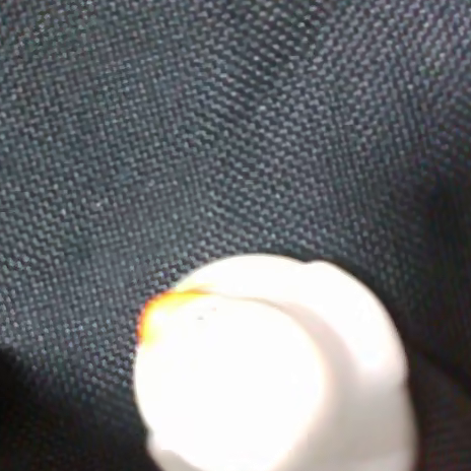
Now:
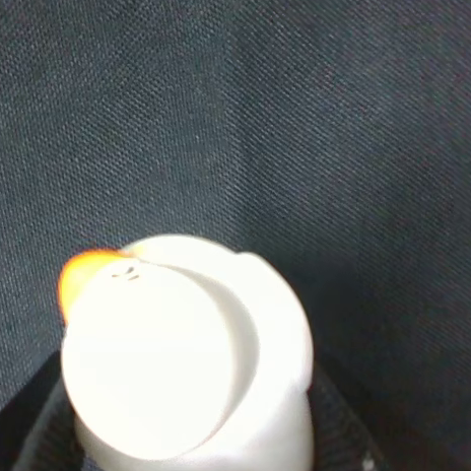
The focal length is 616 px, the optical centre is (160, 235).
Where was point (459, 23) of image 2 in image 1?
out of view
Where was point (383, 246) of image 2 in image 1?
out of view
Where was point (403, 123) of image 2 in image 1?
out of view
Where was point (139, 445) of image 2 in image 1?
out of view
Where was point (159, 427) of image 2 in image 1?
out of view
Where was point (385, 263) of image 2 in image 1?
out of view
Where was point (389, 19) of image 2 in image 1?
out of view
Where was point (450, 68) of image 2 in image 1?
out of view
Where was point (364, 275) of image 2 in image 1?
out of view
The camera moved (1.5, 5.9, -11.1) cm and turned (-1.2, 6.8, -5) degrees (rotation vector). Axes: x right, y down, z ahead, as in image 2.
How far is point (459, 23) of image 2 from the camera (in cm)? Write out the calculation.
Same point in image 1: out of view, so can't triangulate
Estimated depth ≈ 23.8 cm
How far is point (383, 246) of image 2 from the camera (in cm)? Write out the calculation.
Same point in image 1: out of view, so can't triangulate
Estimated depth ≈ 24.6 cm
